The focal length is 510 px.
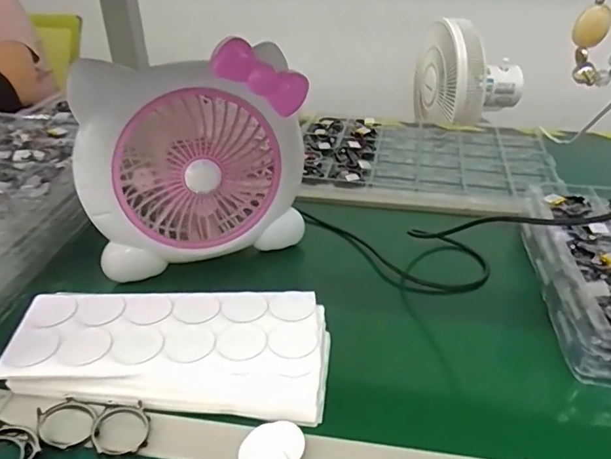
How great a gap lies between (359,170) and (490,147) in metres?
0.265

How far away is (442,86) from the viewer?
117.7 centimetres

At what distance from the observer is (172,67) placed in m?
0.544

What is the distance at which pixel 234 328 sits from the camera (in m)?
0.477

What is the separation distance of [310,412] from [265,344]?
2.78 inches

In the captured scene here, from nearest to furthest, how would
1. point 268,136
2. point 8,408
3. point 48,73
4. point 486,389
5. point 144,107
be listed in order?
point 8,408
point 144,107
point 268,136
point 486,389
point 48,73

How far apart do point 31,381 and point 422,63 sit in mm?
1083

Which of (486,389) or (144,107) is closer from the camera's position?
(144,107)

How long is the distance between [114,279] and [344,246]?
296mm

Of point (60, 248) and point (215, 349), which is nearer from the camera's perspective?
point (215, 349)

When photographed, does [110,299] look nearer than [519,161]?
Yes

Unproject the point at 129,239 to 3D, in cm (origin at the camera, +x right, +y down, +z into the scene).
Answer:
(-20.8, 1.1, 59.7)

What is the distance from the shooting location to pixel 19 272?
0.574 m

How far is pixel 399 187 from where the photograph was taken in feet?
2.597

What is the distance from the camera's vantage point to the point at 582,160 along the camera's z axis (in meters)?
0.891

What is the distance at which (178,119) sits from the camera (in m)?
0.576

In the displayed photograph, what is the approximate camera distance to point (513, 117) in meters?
1.205

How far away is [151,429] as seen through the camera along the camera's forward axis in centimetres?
43.8

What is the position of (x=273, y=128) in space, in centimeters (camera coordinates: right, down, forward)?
(-3.7, -11.7, 59.0)

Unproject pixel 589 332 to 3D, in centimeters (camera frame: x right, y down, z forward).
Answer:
(26.9, 9.7, 47.9)

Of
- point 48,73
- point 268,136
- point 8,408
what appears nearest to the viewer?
point 8,408

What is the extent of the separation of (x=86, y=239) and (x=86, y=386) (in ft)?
0.811

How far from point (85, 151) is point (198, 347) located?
25.7 cm
